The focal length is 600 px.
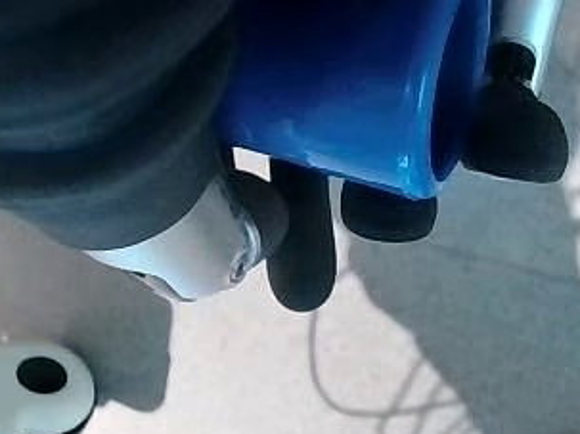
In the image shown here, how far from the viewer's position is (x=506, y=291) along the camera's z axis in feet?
1.417

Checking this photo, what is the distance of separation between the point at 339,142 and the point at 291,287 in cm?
5.3

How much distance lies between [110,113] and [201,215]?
30 millimetres

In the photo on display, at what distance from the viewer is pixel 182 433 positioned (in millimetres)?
563

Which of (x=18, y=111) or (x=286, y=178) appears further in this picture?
(x=286, y=178)

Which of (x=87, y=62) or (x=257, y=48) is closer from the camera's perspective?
(x=87, y=62)

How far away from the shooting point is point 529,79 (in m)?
0.135

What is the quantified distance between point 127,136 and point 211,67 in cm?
1.3

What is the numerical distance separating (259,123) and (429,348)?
39.4cm

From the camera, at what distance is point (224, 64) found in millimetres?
77

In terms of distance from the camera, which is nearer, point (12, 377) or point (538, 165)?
point (538, 165)

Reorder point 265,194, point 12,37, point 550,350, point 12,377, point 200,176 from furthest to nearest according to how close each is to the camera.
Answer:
1. point 12,377
2. point 550,350
3. point 265,194
4. point 200,176
5. point 12,37

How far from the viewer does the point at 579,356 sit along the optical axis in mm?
421

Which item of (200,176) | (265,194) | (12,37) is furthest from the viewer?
(265,194)

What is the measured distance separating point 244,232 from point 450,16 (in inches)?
1.88

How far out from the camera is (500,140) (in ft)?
0.380

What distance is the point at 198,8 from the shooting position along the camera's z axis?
0.215ft

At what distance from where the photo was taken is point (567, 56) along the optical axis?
0.397 meters

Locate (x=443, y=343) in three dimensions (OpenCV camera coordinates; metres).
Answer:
(0.117, 0.096, 0.453)

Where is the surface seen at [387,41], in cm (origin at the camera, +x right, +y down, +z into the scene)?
(1.5, -2.7, 9.2)

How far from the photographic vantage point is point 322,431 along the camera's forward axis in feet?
1.643

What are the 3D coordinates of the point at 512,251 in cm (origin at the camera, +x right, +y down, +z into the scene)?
(16.0, 2.5, 42.7)

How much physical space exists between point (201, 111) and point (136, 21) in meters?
0.017
